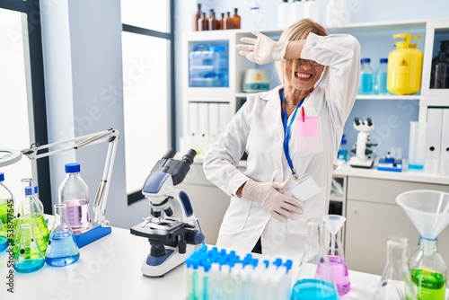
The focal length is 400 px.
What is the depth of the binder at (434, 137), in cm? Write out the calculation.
Edge pixels: (435, 108), (432, 158)
Physical span: about 30.9 cm
Span in pixels = sqrt((435 - 432)^2 + (158 - 108)^2) = 50 px
Distance = focal length * physical span / span in pixels = 400 * 30.9 / 50 = 247.2 cm
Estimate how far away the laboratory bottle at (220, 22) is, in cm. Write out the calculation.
Edge pixels: (221, 13), (220, 29)
Physical span: about 12.6 cm
Span in pixels = sqrt((221 - 220)^2 + (29 - 13)^2) = 16 px
Distance = focal length * physical span / span in pixels = 400 * 12.6 / 16 = 315.0 cm
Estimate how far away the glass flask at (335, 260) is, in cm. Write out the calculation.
Edge pixels: (334, 215), (340, 296)
Physical span: about 20.3 cm
Span in pixels = sqrt((340 - 334)^2 + (296 - 215)^2) = 81 px
Distance = focal length * physical span / span in pixels = 400 * 20.3 / 81 = 100.2 cm
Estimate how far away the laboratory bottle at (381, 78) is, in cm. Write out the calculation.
Edge pixels: (381, 57), (381, 94)
Physical span: about 24.6 cm
Span in pixels = 94 - 57 = 37 px
Distance = focal length * physical span / span in pixels = 400 * 24.6 / 37 = 265.9 cm
